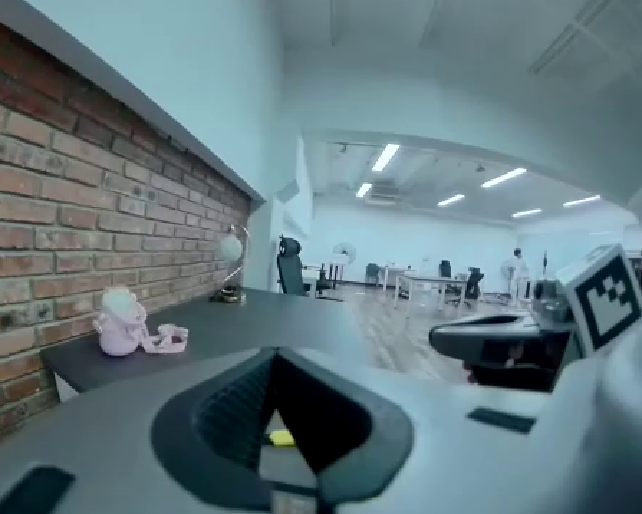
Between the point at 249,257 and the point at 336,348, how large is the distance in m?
1.185

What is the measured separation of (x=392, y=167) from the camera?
16.345 feet

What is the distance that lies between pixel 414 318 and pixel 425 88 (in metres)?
3.623

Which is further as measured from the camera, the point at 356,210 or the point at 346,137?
the point at 356,210

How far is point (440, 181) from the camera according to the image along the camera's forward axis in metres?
5.455

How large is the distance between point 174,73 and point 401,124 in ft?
5.940

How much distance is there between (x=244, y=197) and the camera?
1.492m

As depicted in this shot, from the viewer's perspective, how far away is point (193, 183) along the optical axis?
2.734 feet

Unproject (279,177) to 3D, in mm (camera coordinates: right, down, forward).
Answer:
(-317, -634, 1621)

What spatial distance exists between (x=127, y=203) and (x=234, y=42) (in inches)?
36.84

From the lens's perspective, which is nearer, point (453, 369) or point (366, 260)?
point (453, 369)

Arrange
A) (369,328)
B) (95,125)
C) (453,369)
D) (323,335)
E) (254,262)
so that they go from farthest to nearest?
(369,328) > (453,369) > (254,262) > (323,335) > (95,125)

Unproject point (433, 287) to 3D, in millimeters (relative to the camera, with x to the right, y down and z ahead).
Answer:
(3259, 906, 6159)

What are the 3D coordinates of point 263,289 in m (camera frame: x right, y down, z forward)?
(-0.452, 0.264, 1.680)

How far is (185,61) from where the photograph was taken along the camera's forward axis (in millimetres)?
449

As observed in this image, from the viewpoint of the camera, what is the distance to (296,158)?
5.364 ft

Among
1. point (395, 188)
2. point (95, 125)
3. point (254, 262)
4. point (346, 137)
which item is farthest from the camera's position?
point (395, 188)

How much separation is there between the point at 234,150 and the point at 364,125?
4.076 ft

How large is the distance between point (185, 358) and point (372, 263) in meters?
6.204

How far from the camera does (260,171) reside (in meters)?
1.427

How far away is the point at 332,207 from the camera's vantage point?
6.073 metres

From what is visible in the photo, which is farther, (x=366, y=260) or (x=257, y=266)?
(x=366, y=260)

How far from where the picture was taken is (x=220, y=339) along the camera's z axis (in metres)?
0.604
